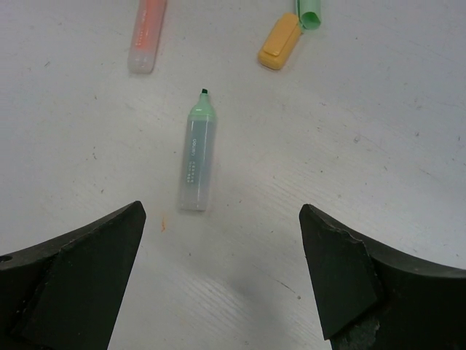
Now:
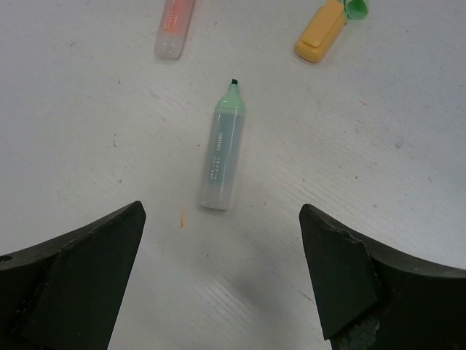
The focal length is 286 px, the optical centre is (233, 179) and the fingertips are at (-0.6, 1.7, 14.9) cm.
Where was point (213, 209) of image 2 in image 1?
[191, 211]
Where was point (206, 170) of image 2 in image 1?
[183, 175]
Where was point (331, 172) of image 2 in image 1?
[298, 168]
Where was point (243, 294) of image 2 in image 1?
[226, 289]
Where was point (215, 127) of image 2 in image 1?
[189, 134]
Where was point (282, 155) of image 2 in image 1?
[253, 156]
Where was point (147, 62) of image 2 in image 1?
[121, 77]
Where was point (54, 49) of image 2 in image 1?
[29, 69]
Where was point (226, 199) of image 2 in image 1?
[203, 200]
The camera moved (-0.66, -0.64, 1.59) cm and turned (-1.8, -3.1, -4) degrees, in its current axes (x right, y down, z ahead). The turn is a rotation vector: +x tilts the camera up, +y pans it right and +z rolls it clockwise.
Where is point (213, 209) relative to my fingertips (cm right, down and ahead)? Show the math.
In image 1: (191, 211)
Lens distortion: small
Corrected for the turn = (191, 211) rotated by (1.8, 3.1, 4) degrees = (205, 199)
Shift in y = 199 - 209 = -10 px
Pixels from centre = 199 - 179 = 20 px
Depth = (focal length * move down - pixels from centre * move ahead) / shift = (286 * (-0.64) - 20 * 1.59) / (-10) = (-183.04 - 31.8) / (-10) = -214.84 / (-10) = 21.5 cm
Right of the camera = (x - centre x) * depth / focal length = (213 - 233) * 21.5 / 286 = -1.5 cm
Down from the camera = (y - centre y) * depth / focal length = (209 - 179) * 21.5 / 286 = 2.3 cm
From the fingertips = (right, down, depth) - fingertips = (-1.5, 2.3, 21.5) - (-0.6, 1.7, 14.9) = (-0.9, 0.6, 6.6) cm
Would the fingertips close on that exact spot? no
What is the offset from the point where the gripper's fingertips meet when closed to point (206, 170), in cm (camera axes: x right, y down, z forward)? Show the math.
In image 1: (183, 175)
Lens distortion: small
Corrected for the turn = (183, 175) rotated by (1.8, 3.1, 4) degrees = (199, 163)
Shift in x = 199 - 206 = -7 px, too small to triangulate
Depth by eye ≈ 22.1 cm
Right of the camera = (x - centre x) * depth / focal length = (206 - 233) * 22.1 / 286 = -2.1 cm
Down from the camera = (y - centre y) * depth / focal length = (170 - 179) * 22.1 / 286 = -0.7 cm
From the fingertips = (right, down, depth) - fingertips = (-2.1, -0.7, 22.1) - (-0.6, 1.7, 14.9) = (-1.5, -2.4, 7.2) cm
Would the fingertips close on that exact spot? no
